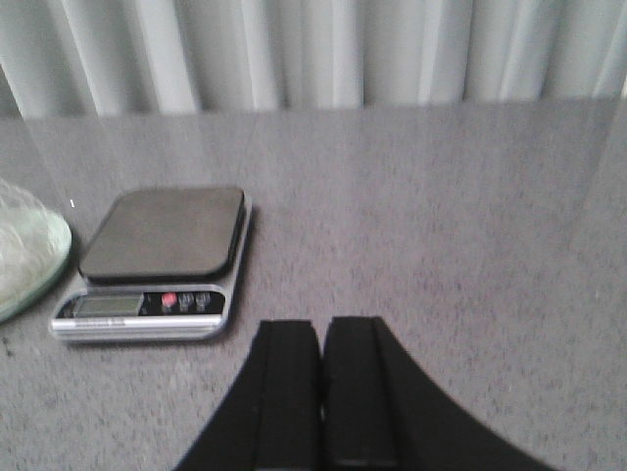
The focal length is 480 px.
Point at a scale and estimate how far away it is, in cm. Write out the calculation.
Location: (155, 279)
Edge pixels: (78, 265), (240, 263)
Apparent size = sqrt((240 - 78)**2 + (265 - 263)**2) = 162 px
Actual size ~ 14.2 cm
Depth = focal length * actual size / apparent size = 480 * 14.2 / 162 = 42.1 cm
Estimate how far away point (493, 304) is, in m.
0.419
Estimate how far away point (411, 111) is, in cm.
74.9
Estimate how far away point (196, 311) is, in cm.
40.1
